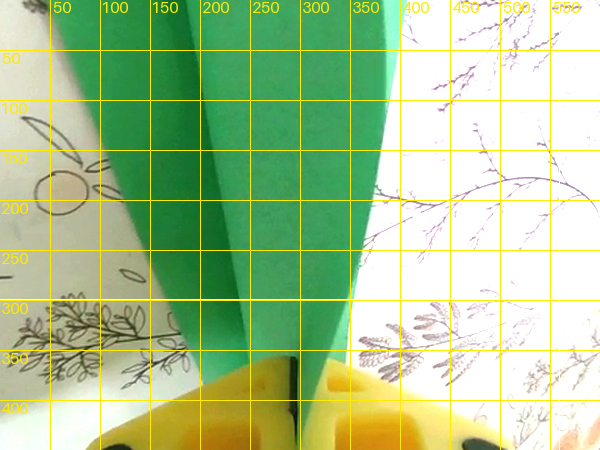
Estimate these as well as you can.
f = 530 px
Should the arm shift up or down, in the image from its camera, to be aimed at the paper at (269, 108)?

up

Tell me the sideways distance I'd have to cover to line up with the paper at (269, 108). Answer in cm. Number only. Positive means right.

-0.4

